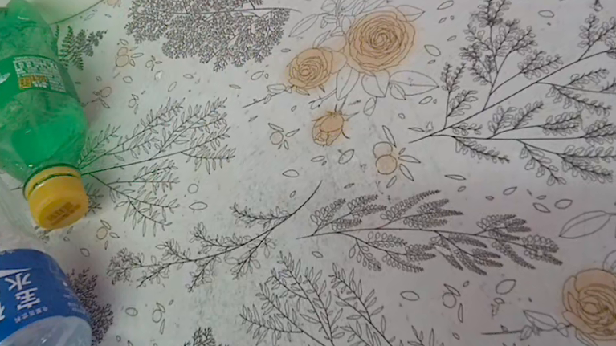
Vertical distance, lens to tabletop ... 0.248 meters
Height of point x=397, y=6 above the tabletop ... 0.000 meters
